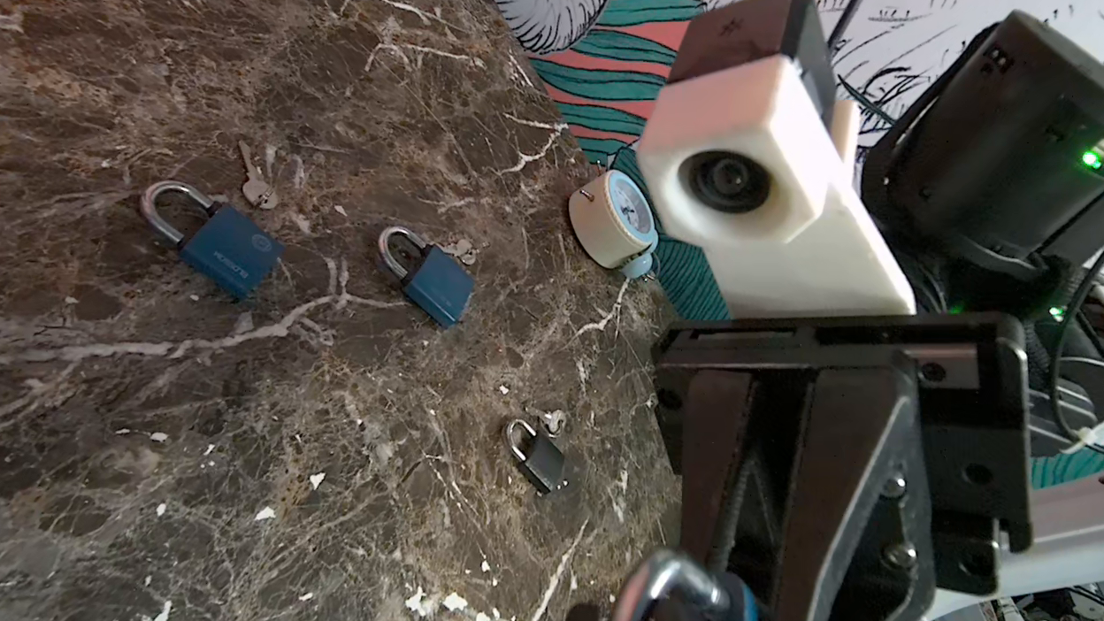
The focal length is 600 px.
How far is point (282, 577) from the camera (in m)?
0.272
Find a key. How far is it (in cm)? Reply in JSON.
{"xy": [259, 192], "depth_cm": 34.5}
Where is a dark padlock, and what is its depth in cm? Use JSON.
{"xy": [536, 454], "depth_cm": 41.7}
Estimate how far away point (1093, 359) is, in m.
0.233
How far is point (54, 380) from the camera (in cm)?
23.8
